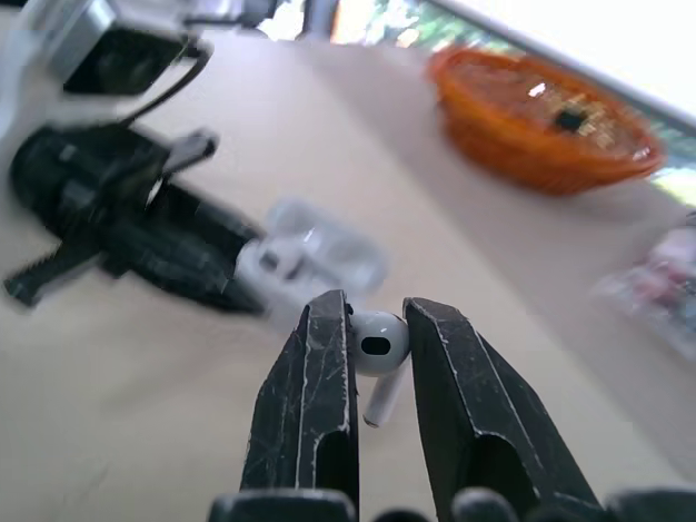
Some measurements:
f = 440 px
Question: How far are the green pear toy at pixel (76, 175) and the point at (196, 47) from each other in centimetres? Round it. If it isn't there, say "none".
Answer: none

Question: At which pixel can you see the case, and how far away, in centimetres? If it isn't there, say "none".
Answer: (309, 252), 16 cm

